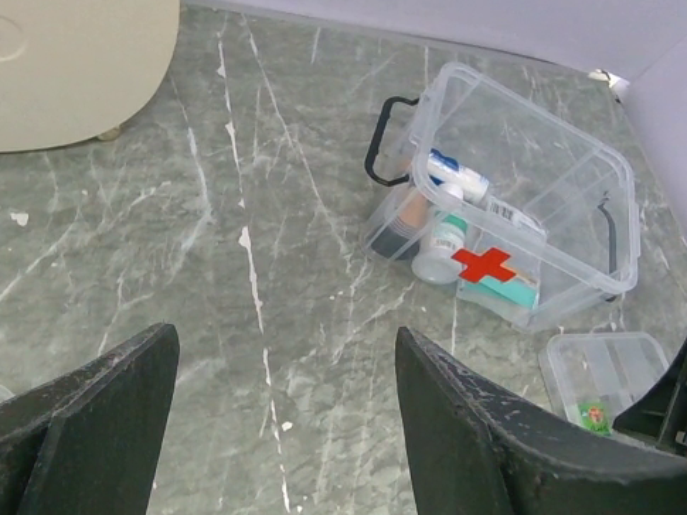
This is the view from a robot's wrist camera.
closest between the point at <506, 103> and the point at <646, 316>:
the point at <506, 103>
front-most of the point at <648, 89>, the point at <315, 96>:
the point at <315, 96>
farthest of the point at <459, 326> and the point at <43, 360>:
the point at <459, 326>
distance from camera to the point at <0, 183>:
415 millimeters
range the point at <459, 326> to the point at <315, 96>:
283 millimeters
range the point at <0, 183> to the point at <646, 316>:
671 millimeters
